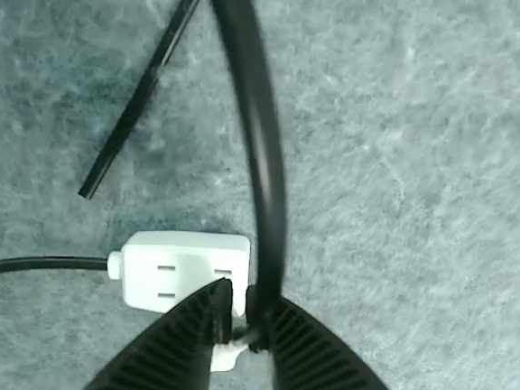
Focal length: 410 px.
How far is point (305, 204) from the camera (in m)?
0.164
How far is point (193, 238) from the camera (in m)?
0.160
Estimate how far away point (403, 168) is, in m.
0.159
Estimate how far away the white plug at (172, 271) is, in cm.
16.5
